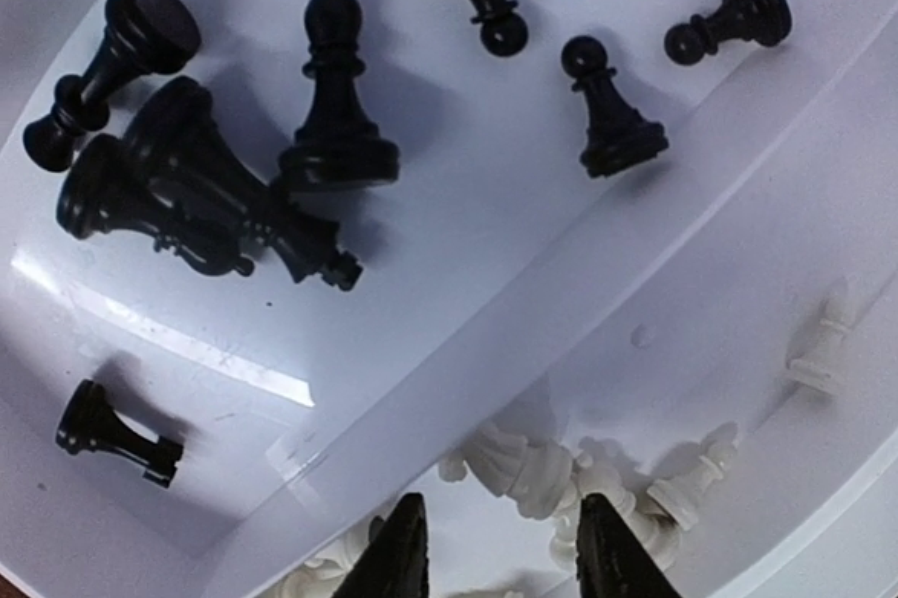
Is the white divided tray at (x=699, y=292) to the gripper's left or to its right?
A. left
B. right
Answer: B
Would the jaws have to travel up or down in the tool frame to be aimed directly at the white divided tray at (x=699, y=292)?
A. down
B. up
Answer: B
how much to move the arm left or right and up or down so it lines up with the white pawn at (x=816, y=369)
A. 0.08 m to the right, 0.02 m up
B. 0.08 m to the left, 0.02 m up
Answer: A
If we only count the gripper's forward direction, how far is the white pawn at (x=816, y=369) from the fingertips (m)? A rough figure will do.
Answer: 0.02 m
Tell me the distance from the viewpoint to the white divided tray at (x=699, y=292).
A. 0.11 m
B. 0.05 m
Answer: A
